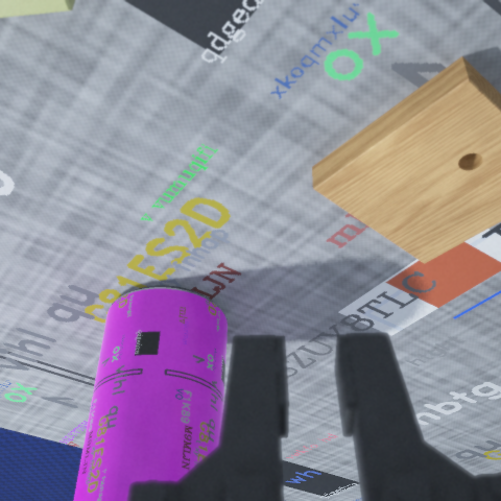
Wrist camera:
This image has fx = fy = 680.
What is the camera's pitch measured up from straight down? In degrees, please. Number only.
51
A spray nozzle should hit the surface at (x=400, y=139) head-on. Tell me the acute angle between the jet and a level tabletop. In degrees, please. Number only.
90
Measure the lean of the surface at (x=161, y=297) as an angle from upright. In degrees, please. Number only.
0
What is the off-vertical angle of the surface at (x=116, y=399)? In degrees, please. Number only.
0
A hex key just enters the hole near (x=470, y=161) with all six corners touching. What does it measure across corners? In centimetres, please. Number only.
0.9
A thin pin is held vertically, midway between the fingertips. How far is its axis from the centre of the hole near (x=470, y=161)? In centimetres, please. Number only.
9.9
